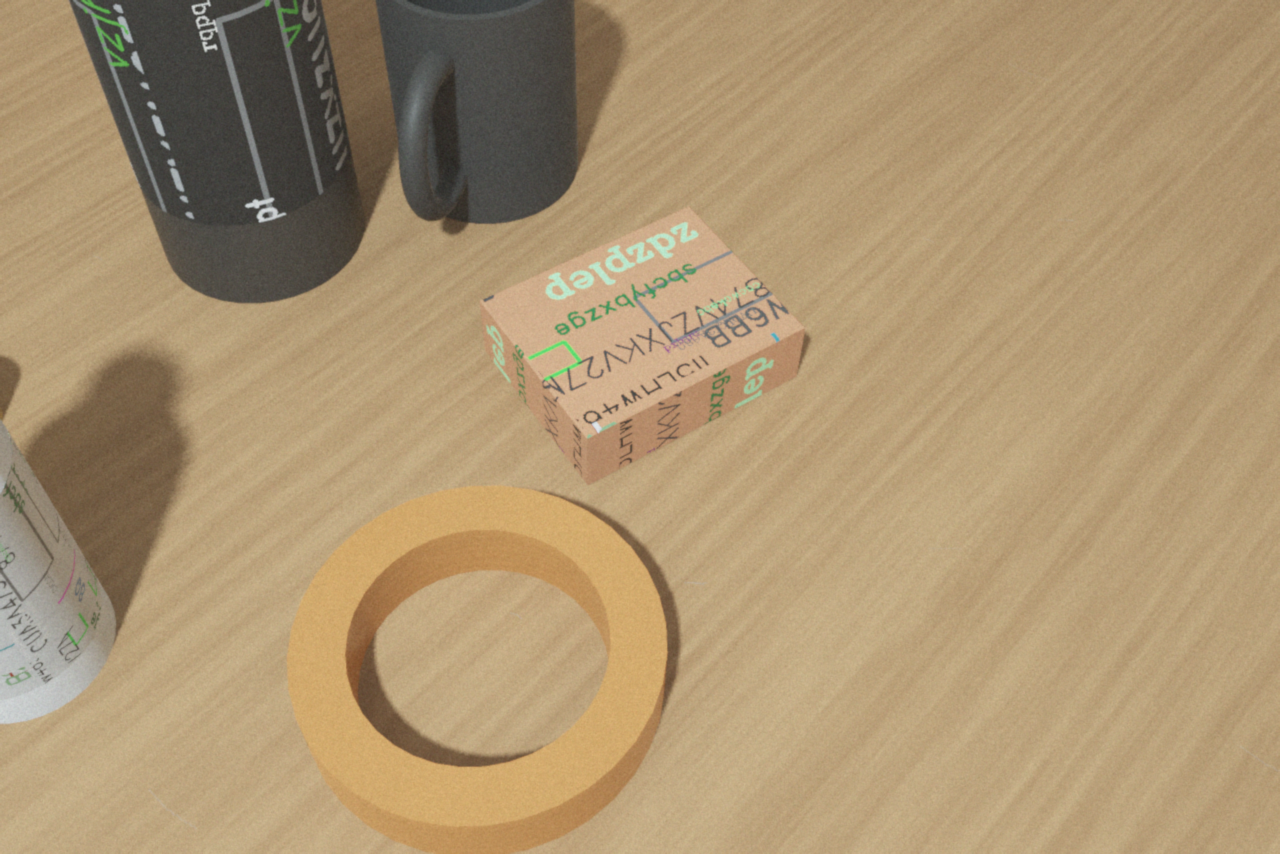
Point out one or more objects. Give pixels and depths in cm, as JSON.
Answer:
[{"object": "box", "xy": [640, 342], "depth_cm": 44.5}]

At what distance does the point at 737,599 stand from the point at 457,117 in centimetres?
19.9

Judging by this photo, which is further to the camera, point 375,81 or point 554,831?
point 375,81

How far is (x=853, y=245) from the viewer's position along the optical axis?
51.3 cm

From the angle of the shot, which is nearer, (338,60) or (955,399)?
(955,399)

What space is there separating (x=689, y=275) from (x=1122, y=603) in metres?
0.180

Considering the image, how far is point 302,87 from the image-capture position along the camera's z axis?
0.433 metres

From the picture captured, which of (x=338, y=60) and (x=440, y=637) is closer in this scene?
(x=440, y=637)

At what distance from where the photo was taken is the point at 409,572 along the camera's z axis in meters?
0.407

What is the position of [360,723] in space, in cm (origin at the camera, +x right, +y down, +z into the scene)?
(-7.7, 8.2, 36.5)

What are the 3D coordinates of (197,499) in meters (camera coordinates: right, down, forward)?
(-0.146, 0.024, 0.437)

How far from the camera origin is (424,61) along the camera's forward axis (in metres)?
0.445

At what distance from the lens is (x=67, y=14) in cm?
59.0

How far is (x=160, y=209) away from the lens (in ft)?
1.516

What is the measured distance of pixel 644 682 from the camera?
1.228 ft

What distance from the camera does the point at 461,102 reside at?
18.45 inches

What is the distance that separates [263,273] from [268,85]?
8.0 centimetres

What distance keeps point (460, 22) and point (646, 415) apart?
0.145 meters
